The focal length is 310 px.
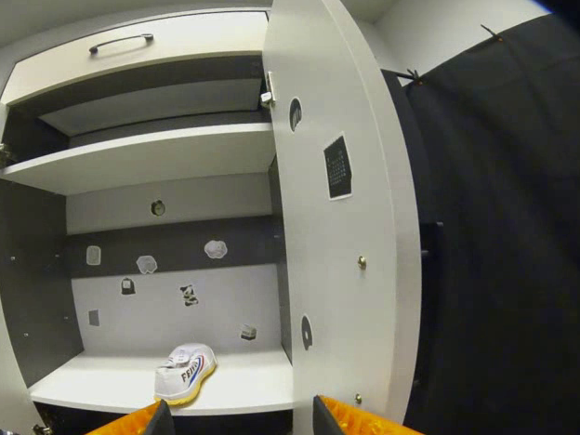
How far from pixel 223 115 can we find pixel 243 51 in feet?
0.903

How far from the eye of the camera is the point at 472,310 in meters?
0.786

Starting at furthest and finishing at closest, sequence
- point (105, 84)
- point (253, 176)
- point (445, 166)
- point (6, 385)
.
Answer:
point (445, 166) → point (253, 176) → point (105, 84) → point (6, 385)

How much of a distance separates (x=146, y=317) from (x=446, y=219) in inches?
38.97

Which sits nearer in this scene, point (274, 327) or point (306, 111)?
point (306, 111)

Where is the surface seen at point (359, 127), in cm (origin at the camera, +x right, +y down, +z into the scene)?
(4.0, -5.8, 15.9)

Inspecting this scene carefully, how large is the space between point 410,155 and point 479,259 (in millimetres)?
456

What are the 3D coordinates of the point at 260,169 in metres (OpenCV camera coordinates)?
(-0.061, -0.120, 0.641)

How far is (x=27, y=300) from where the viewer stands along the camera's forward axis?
363 millimetres

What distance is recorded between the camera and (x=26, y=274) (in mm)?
381

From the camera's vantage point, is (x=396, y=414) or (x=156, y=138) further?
(x=156, y=138)

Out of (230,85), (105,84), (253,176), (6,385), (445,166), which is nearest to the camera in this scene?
(6,385)

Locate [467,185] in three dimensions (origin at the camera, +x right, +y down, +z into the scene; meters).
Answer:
(0.600, -0.146, 0.874)

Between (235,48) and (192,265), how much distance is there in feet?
1.697

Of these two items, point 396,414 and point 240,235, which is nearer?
point 396,414

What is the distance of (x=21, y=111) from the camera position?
37.5 cm

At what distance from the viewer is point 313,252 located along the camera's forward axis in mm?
259

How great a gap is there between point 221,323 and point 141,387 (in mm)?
276

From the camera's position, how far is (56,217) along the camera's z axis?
0.528 metres

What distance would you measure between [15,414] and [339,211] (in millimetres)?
564

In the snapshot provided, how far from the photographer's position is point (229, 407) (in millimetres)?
332

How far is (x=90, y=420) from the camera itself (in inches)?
16.38

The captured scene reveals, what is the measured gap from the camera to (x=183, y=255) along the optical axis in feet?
2.083
